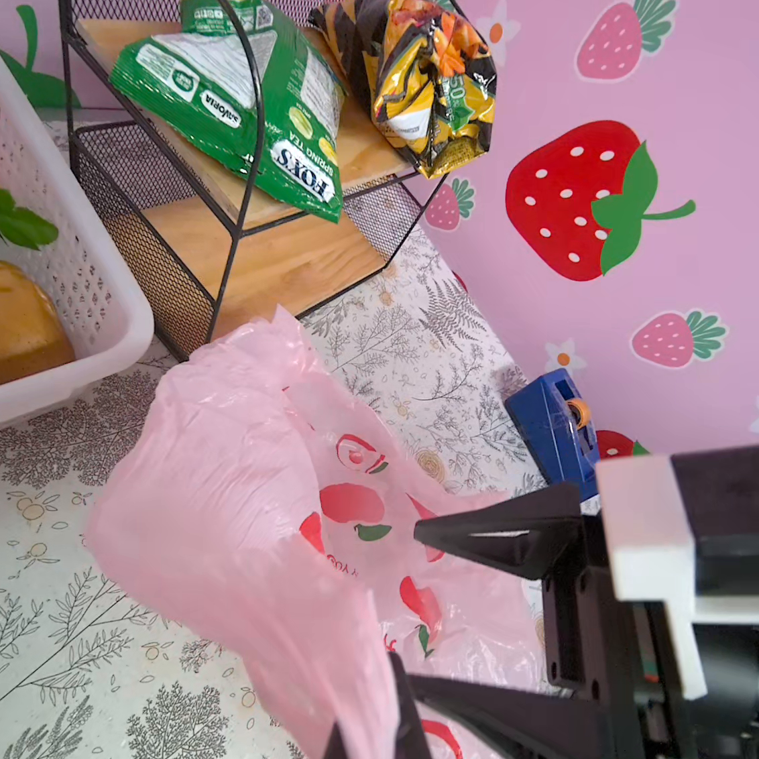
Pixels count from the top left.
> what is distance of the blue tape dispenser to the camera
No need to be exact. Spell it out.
Fifty-four centimetres.
